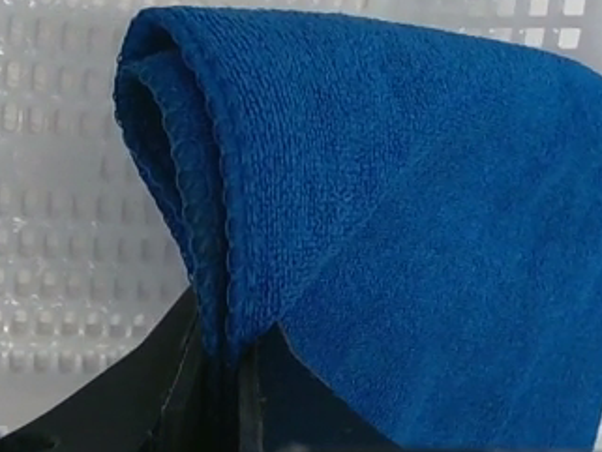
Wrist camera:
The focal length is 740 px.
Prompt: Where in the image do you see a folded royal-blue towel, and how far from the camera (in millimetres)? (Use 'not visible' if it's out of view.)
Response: <426, 235>, 181 millimetres

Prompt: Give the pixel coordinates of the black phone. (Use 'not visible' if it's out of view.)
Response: not visible

